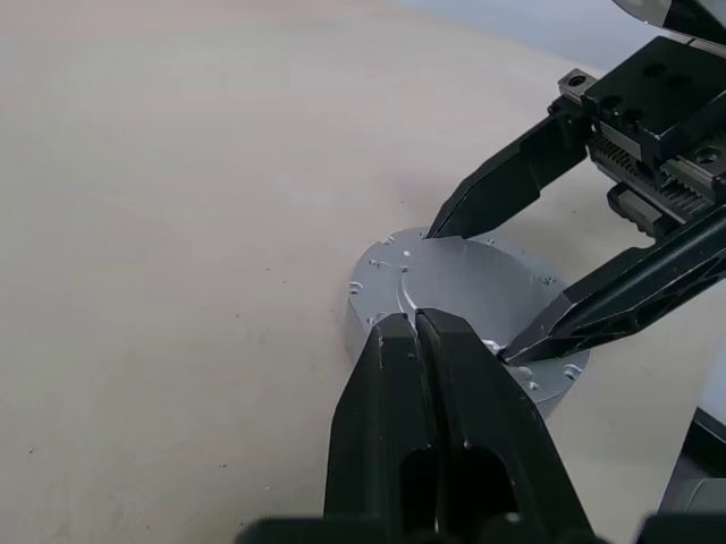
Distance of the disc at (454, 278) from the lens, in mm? 174
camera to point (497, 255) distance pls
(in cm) 18.6
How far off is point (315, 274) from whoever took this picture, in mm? 201
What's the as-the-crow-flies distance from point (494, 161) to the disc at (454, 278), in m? 0.050
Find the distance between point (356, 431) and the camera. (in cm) 6.3
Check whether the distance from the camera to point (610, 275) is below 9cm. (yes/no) no
